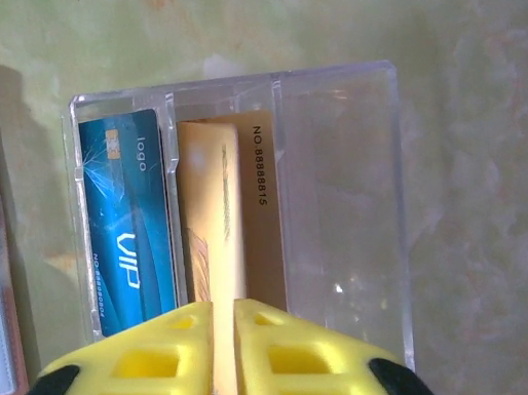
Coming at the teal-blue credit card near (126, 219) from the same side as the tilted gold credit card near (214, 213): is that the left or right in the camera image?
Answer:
right
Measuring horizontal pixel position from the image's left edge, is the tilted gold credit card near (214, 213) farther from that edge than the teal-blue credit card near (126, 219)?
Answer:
yes
